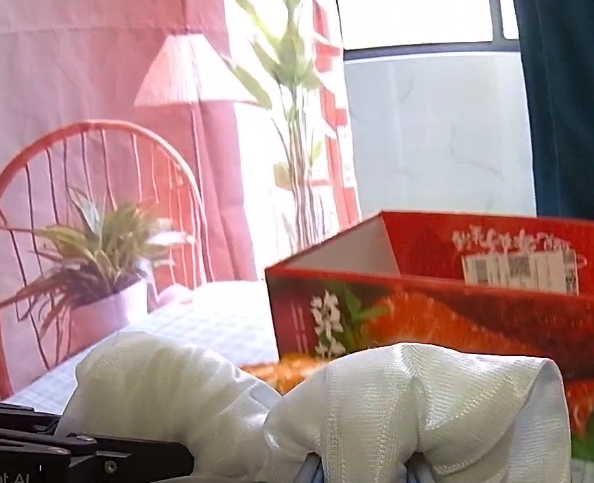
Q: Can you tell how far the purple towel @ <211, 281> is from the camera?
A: purple towel not visible
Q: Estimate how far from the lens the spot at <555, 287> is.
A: 0.502 m
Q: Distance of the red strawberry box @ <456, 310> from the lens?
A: 0.342 m
